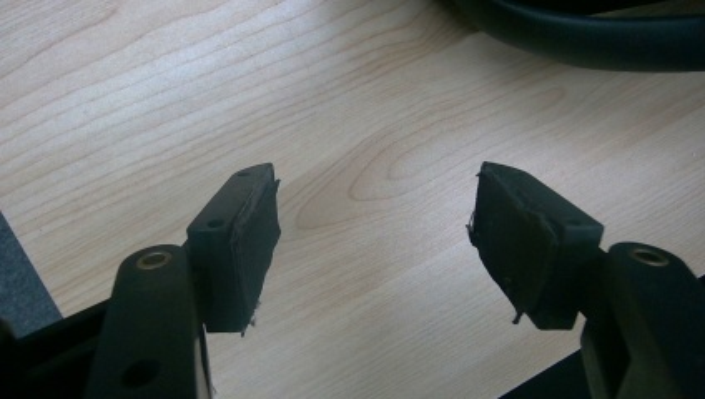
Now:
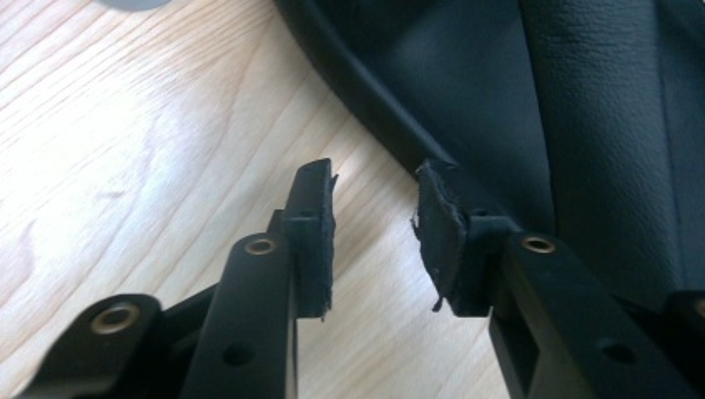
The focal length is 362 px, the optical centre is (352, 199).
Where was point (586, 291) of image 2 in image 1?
on the gripper
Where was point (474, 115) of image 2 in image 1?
out of view
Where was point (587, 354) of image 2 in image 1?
on the gripper
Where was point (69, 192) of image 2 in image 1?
out of view
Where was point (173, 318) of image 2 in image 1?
on the gripper
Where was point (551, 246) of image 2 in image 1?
on the gripper
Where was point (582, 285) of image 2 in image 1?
on the gripper
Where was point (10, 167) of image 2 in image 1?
out of view
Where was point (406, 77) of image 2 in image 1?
out of view
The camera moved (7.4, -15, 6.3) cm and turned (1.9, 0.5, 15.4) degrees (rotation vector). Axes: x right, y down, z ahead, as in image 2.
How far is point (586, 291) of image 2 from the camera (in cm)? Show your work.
Match in image 1: it moves with the camera, so can't triangulate
Estimated depth ~ 6.0 cm
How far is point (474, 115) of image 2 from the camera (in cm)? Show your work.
Match in image 1: out of view, so can't triangulate
Estimated depth ~ 12.1 cm
